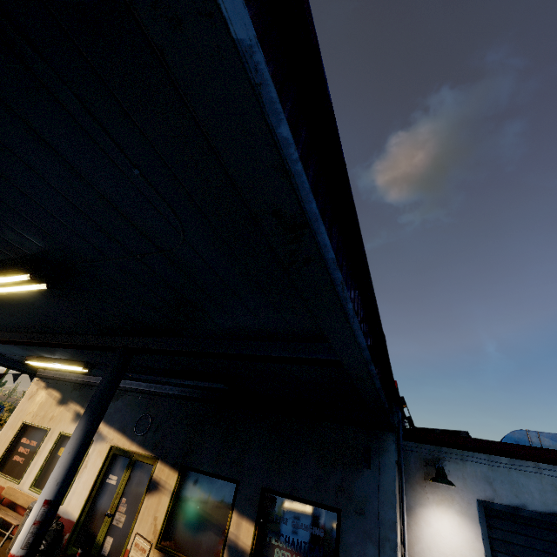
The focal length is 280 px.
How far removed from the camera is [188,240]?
2.15 metres

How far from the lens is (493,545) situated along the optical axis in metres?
5.11

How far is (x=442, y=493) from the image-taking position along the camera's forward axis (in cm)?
563

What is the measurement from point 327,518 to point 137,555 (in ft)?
13.5

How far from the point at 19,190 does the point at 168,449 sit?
7.55 metres

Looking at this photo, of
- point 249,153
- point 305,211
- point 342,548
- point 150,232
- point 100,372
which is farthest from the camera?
point 100,372

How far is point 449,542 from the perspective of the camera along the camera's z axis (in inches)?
205

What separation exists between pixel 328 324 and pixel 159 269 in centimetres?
163

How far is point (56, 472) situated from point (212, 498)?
155 inches

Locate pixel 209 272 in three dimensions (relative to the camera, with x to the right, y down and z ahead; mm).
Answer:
(-619, -51, 2490)

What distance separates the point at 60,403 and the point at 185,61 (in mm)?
12852

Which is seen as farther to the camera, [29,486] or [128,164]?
[29,486]

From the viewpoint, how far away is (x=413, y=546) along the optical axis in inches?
211

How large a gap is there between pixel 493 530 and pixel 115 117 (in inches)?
326

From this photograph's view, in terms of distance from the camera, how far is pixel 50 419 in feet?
31.8

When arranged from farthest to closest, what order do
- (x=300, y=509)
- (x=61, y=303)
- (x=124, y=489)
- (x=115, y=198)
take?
(x=124, y=489) > (x=300, y=509) > (x=61, y=303) > (x=115, y=198)

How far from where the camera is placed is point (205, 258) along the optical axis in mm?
2305

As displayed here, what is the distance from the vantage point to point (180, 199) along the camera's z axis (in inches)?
71.0

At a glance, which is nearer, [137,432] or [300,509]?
[300,509]

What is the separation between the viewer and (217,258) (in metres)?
2.28

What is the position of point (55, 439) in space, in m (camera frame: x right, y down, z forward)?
(-7.24, 5.24, 9.03)

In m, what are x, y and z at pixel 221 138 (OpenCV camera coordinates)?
(-0.22, -0.53, 1.07)

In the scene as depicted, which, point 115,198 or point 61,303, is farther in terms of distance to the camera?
point 61,303
